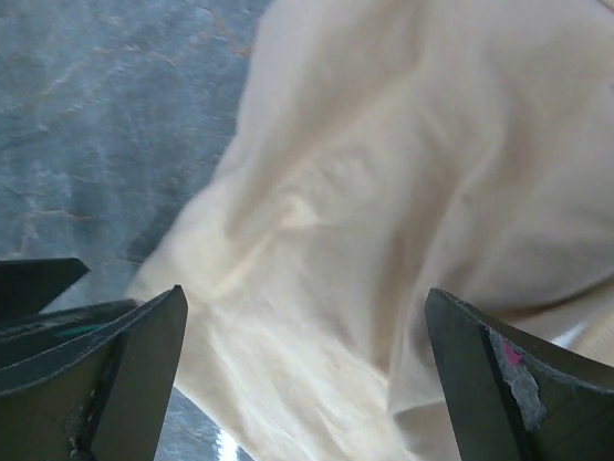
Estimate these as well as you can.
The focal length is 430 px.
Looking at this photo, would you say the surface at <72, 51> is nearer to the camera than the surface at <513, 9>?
no

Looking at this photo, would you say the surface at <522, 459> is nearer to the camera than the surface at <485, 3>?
yes

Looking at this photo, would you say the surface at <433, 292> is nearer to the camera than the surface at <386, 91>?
yes

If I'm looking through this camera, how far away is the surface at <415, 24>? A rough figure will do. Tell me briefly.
Roughly 0.16 m.

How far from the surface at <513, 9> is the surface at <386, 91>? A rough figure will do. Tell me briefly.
Looks like 0.05 m.

